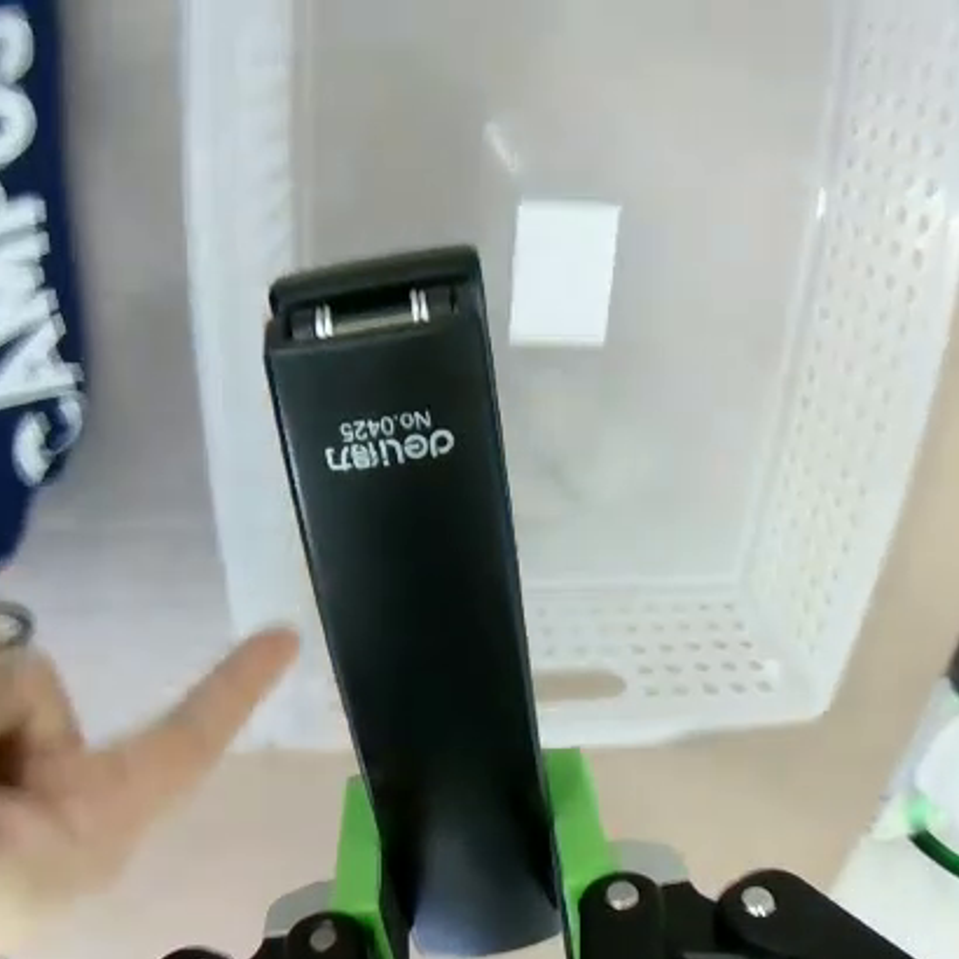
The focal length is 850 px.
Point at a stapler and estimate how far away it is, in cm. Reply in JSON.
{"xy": [408, 588], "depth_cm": 10.9}
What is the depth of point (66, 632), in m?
0.33
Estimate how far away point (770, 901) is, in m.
0.10
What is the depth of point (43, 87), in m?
0.21
